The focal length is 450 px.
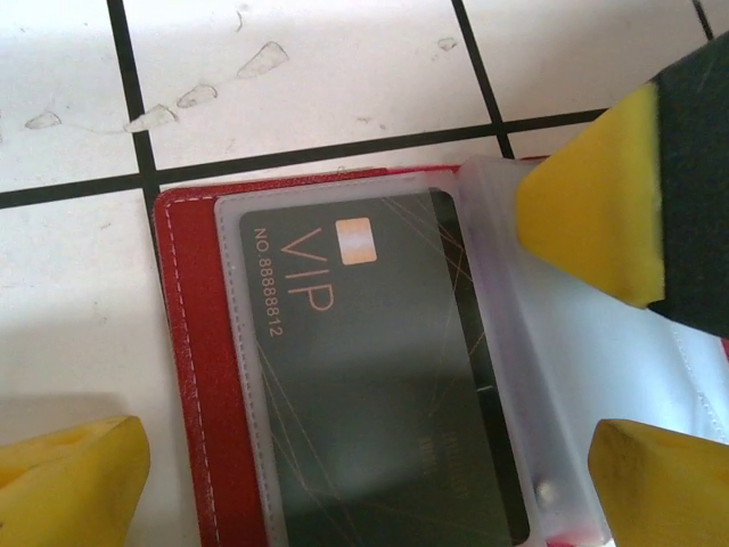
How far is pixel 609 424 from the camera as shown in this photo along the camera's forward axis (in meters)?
0.087

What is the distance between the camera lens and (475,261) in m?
0.114

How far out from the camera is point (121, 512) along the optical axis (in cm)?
8.6

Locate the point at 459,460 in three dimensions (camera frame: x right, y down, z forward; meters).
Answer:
(0.022, 0.042, 0.103)

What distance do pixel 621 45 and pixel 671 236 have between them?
0.408ft

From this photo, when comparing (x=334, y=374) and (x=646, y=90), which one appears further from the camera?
(x=334, y=374)

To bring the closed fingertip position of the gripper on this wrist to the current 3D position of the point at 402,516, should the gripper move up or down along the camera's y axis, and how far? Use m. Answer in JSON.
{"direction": "down", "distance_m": 0.018}

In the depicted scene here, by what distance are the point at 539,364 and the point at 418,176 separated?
2.18 inches

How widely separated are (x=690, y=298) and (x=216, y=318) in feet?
0.285

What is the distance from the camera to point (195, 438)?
0.308 ft

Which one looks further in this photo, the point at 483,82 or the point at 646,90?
the point at 483,82

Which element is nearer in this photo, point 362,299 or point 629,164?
point 629,164

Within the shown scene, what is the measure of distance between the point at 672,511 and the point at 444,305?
0.188 feet

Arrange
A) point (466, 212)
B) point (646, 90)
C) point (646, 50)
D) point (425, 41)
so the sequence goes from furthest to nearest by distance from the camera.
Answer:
point (646, 50), point (425, 41), point (466, 212), point (646, 90)

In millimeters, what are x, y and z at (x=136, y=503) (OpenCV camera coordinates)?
(-46, 46, 91)

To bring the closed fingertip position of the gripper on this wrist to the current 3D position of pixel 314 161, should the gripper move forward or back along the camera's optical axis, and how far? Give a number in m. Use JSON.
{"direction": "forward", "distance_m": 0.027}

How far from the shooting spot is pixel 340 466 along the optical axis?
9.7 centimetres

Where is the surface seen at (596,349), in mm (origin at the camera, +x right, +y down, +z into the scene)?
(59, 18, 112)

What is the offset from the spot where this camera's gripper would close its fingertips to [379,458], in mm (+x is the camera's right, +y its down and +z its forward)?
(2, 6, 5)

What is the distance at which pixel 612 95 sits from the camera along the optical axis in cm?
14.9

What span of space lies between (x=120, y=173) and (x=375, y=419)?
8.4 cm

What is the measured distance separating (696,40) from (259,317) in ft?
0.609

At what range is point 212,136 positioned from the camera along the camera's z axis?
11.6cm

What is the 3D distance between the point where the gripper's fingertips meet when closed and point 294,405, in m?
0.018

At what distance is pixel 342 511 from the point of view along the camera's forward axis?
3.74 inches

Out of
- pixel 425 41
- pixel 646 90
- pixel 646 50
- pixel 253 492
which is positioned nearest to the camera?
pixel 646 90

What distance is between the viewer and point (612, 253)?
7.3 cm
